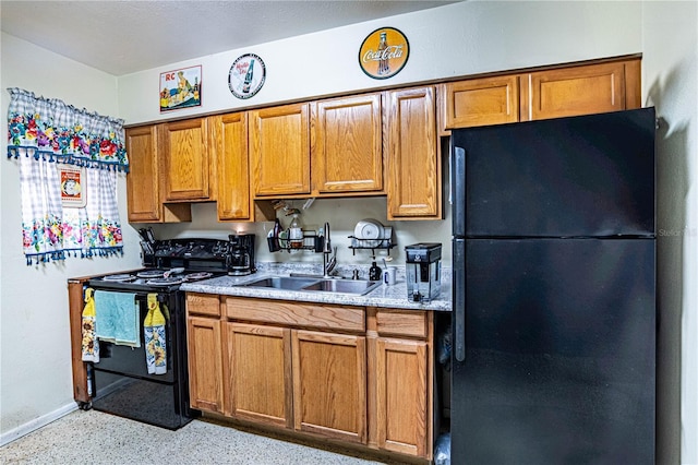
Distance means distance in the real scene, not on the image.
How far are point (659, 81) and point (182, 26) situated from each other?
2.48m

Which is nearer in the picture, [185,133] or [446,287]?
[446,287]

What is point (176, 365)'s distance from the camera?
93.4 inches

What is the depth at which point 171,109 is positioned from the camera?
108 inches

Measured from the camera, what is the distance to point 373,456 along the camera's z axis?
2.10 m

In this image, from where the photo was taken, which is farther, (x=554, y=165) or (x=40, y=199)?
(x=40, y=199)

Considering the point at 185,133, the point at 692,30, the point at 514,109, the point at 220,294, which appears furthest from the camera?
the point at 185,133

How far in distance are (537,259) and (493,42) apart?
3.92 feet

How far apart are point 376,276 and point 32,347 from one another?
2302 millimetres

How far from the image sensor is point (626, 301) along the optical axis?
4.49ft

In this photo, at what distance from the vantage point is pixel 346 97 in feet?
7.50

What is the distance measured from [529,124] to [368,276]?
1.42 m

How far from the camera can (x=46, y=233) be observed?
2.48 m

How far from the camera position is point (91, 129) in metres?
2.76

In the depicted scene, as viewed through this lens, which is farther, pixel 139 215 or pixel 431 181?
pixel 139 215

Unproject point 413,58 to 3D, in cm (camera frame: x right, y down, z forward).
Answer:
(36, -98, 209)

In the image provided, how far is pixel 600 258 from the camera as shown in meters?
1.38

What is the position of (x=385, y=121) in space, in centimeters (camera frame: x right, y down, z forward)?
(22, -65, 220)

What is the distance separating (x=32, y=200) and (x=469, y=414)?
286 centimetres

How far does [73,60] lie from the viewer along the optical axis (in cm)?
270

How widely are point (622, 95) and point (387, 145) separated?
1.16 meters

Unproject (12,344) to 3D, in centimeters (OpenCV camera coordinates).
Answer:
(-210, 70, 233)

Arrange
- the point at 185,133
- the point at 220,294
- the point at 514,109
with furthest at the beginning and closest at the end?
the point at 185,133 → the point at 220,294 → the point at 514,109
